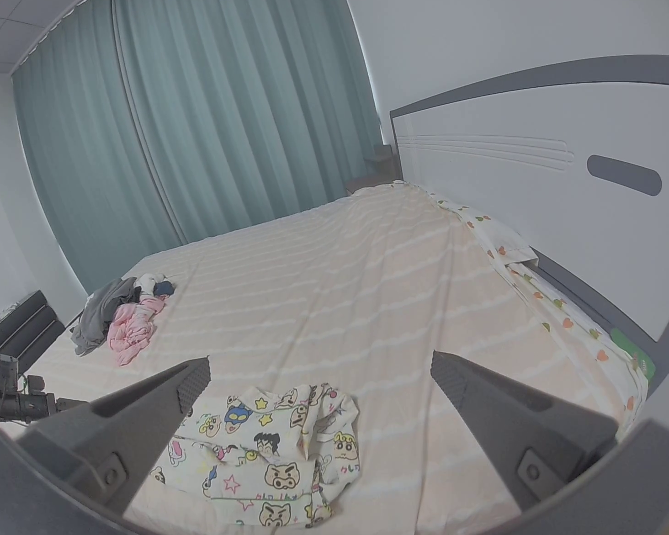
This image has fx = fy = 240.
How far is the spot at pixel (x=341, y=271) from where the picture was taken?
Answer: 68.5 centimeters
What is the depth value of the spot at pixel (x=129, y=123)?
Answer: 118.8 centimeters
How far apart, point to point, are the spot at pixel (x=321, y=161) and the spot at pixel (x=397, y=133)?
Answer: 62.4 centimeters
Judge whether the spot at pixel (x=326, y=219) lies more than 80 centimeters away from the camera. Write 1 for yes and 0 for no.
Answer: 1
